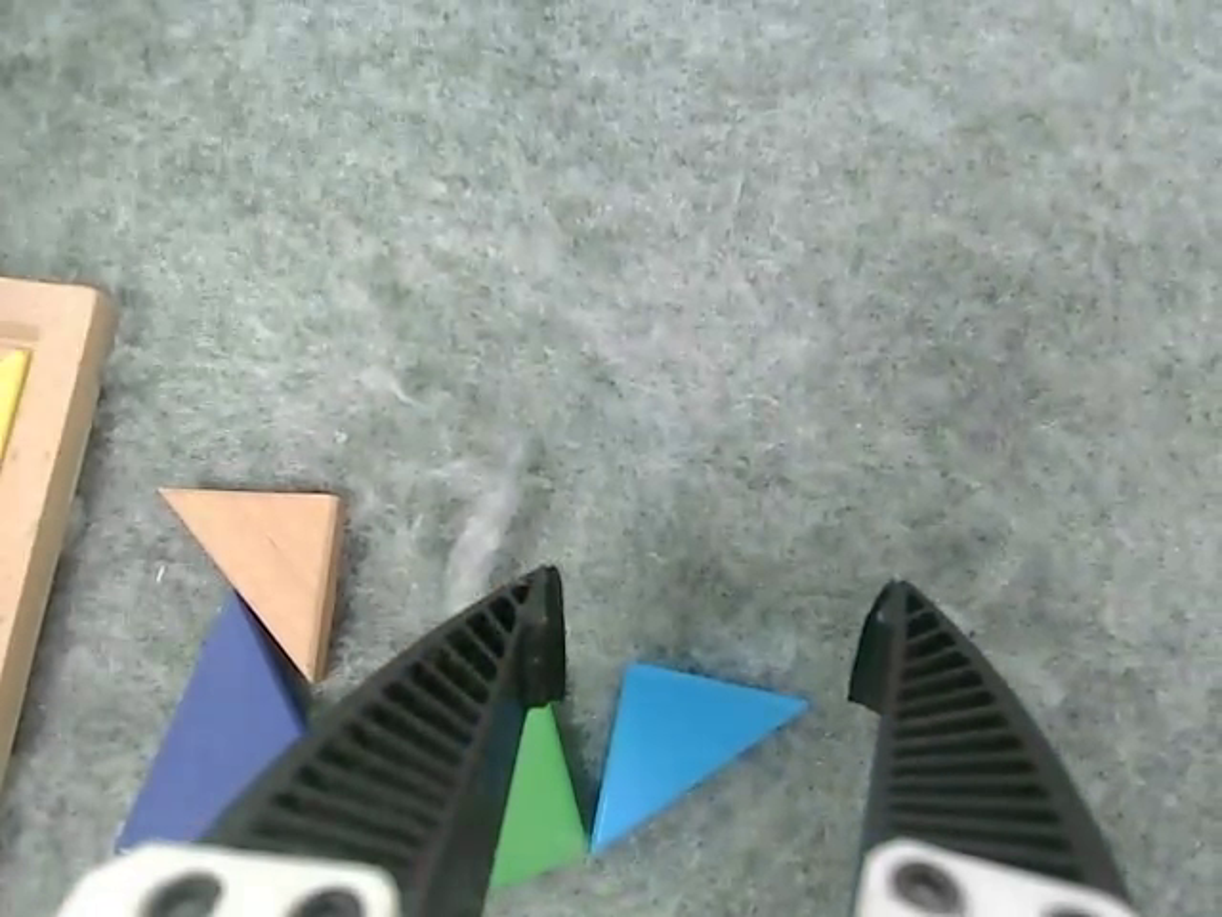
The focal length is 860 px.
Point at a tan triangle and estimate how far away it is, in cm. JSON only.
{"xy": [270, 545], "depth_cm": 17.5}
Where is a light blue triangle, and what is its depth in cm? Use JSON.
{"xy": [678, 734], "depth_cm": 16.9}
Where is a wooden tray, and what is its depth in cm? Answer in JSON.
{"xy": [42, 480], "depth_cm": 17.7}
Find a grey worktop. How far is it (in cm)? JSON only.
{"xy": [764, 230], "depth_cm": 20.4}
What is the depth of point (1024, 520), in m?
0.189
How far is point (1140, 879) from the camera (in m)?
0.172
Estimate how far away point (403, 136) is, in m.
0.206
